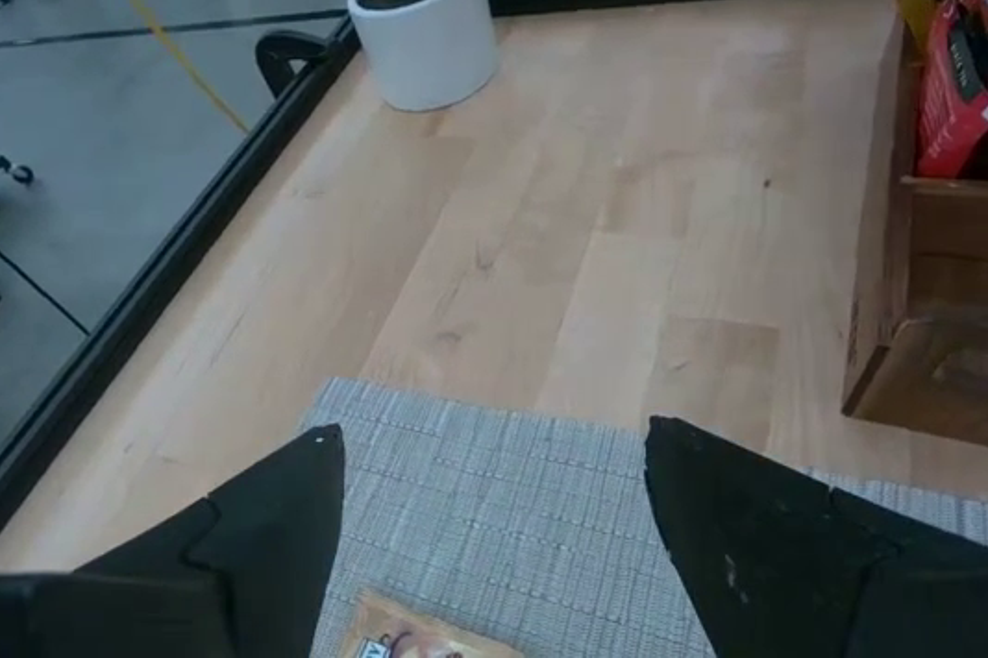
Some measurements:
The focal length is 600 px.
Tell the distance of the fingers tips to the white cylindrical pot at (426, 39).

~353 mm

